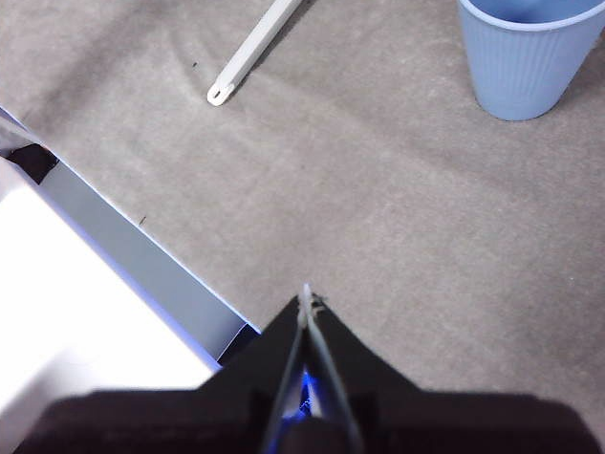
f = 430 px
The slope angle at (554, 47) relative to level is 84 degrees.
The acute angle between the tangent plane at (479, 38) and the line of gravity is 7 degrees.
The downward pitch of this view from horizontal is 64 degrees.
